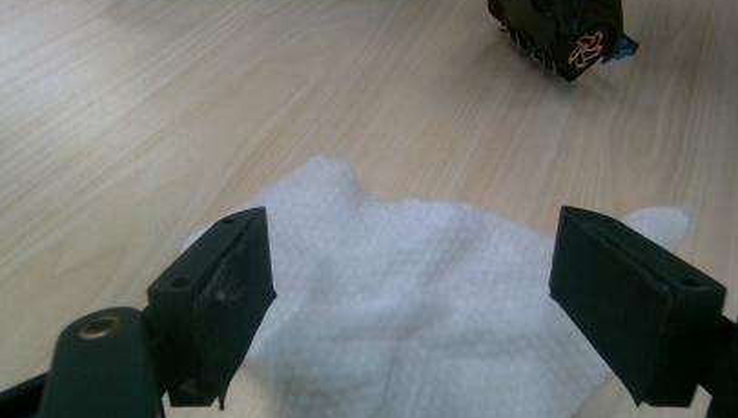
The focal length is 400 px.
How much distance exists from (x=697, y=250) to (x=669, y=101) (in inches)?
3.57

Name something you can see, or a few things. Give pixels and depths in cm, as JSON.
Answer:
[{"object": "fine embossed weave", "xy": [414, 296], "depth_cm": 12.6}]

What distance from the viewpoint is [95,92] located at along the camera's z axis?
19.2cm

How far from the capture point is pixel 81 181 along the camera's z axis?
16.3 cm

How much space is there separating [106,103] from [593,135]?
0.23 m

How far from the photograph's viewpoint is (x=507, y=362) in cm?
12.1

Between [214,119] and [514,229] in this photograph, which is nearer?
[514,229]

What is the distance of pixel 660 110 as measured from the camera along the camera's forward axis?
0.20m

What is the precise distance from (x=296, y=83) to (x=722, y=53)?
24.5cm

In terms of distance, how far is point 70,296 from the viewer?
136mm

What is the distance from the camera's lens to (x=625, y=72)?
8.40 inches

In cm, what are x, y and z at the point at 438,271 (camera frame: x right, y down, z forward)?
(2.3, 2.1, 13.4)

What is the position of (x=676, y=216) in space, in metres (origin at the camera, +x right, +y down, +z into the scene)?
(0.115, 0.003, 0.145)

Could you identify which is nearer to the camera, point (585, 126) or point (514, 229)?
point (514, 229)

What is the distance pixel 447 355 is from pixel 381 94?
5.06 inches

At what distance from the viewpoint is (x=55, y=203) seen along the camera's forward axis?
0.515 ft

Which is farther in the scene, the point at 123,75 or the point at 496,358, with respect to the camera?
the point at 123,75

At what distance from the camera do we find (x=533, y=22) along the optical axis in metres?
0.19
